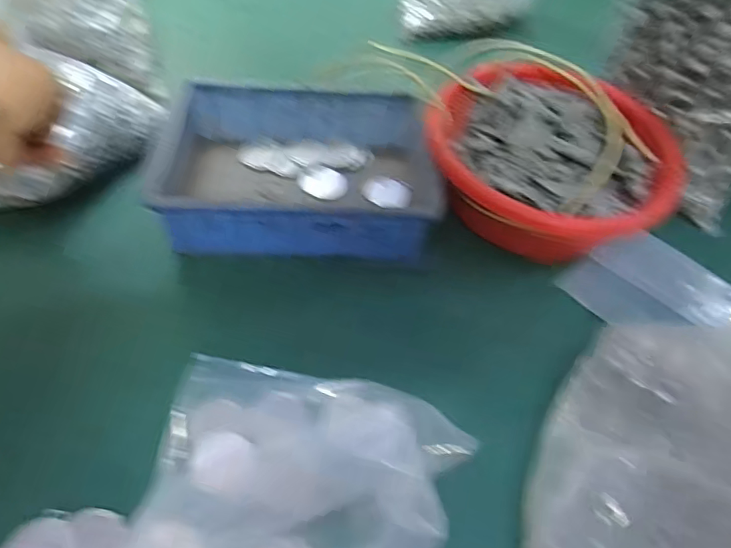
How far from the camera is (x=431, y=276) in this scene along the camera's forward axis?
1.550 feet

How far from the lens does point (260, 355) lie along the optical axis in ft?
1.531

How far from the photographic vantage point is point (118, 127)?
20.00 inches

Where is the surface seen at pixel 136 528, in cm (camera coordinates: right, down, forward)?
(-13.1, 14.6, 30.4)

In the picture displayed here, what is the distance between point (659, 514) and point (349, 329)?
264mm

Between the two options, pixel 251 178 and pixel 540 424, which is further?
pixel 251 178

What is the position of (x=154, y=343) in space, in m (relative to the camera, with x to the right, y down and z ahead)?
(-0.173, 0.057, 0.436)

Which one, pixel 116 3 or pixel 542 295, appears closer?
pixel 542 295

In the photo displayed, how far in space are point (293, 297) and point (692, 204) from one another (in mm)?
422

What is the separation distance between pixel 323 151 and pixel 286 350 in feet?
0.712

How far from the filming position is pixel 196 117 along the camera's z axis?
52.3 centimetres

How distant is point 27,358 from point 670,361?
0.477 meters

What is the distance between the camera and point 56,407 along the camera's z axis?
0.389 metres

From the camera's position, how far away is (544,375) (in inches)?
15.61

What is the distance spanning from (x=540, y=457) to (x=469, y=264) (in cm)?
19.2

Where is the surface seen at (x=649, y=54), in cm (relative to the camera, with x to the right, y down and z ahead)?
(27.0, -20.9, 50.2)

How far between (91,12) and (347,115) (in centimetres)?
29.6

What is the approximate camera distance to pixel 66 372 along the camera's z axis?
0.401m

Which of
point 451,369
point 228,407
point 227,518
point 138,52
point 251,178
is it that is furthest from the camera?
point 138,52

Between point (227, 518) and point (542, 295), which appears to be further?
point (542, 295)

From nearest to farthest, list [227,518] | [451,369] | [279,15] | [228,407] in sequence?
1. [227,518]
2. [228,407]
3. [451,369]
4. [279,15]

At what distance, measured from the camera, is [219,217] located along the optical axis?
447 millimetres

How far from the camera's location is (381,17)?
79.0 cm
